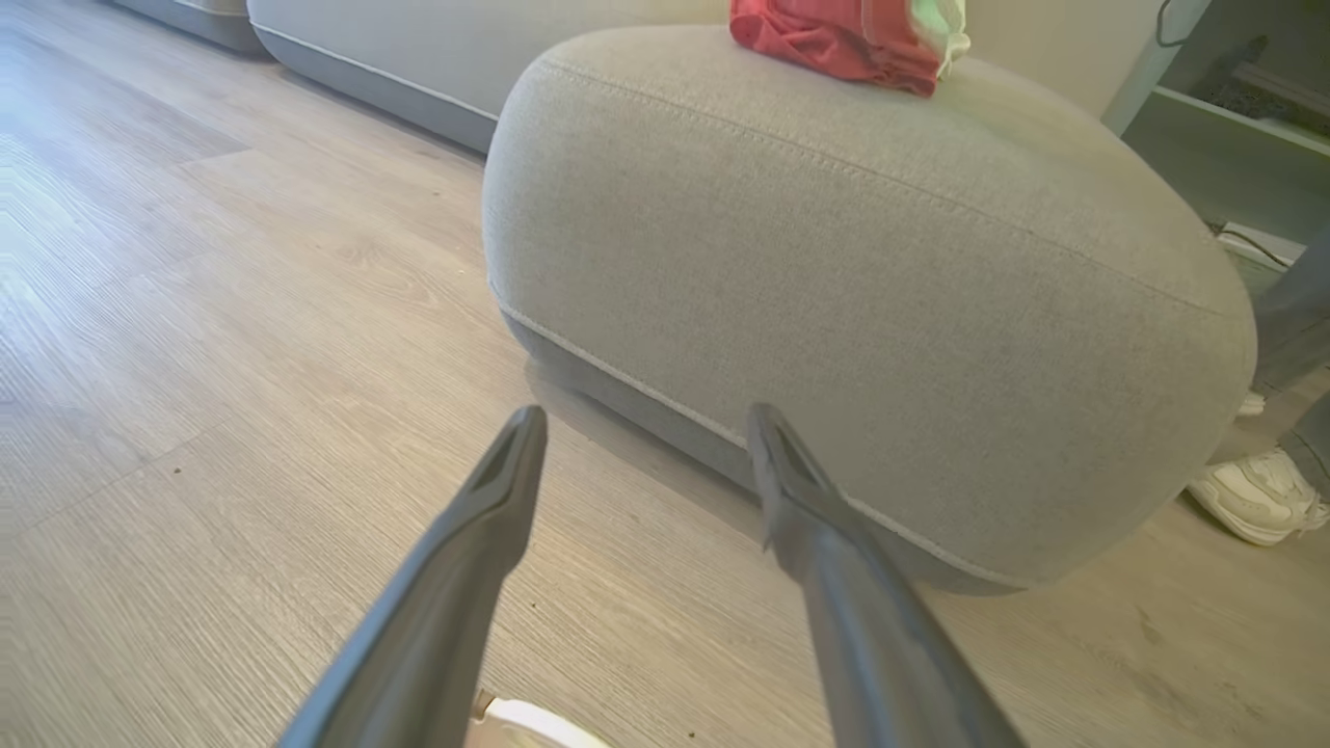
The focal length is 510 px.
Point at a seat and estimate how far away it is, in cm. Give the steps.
Pixel: (883, 313)
Opposite edges: (513, 87), (1210, 454)
Size in the image = sqrt((1210 - 513)^2 + (454 - 87)^2) = 788 px
Real size ≈ 53.2 cm
Depth = focal length * real size / size in the image = 510 * 53.2 / 788 = 34.4 cm
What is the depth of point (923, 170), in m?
0.299
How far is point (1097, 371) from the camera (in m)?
0.277
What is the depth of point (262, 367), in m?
0.539
